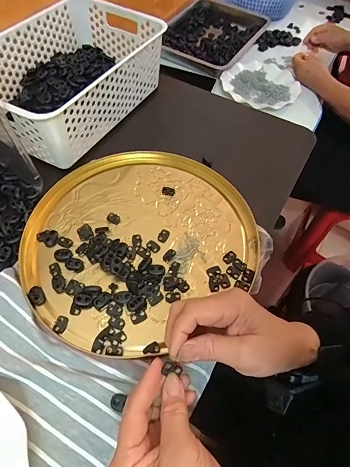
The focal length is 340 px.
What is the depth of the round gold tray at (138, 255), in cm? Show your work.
Edges: (18, 255), (261, 255)
Physical span ≈ 32.0 cm
Span in the image = 261 - 18 = 243 px
Depth = focal length × physical span / span in the image = 340 × 32.0 / 243 = 44.8 cm
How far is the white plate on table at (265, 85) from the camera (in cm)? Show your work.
Edges: (222, 88), (299, 83)
Physical span ≈ 19.1 cm
Span in the image = √((299 - 222)² + (88 - 83)²) = 77 px
Depth = focal length × physical span / span in the image = 340 × 19.1 / 77 = 84.3 cm
